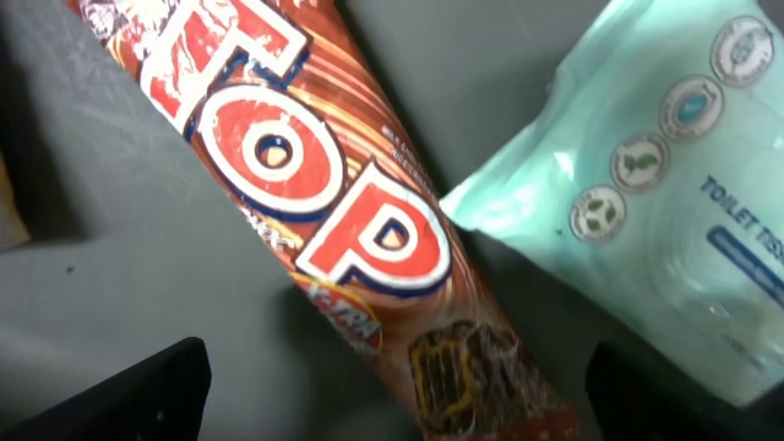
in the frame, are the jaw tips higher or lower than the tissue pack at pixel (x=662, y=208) lower
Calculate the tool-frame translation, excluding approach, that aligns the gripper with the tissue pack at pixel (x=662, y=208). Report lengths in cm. right by 6.7, up by 3.2
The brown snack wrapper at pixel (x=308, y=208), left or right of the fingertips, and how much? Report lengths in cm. left by 1.9
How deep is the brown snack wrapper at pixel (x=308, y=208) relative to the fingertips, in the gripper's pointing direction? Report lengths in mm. 14
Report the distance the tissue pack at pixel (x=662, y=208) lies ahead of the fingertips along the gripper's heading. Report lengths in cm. 1.9
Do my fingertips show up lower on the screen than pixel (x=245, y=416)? no
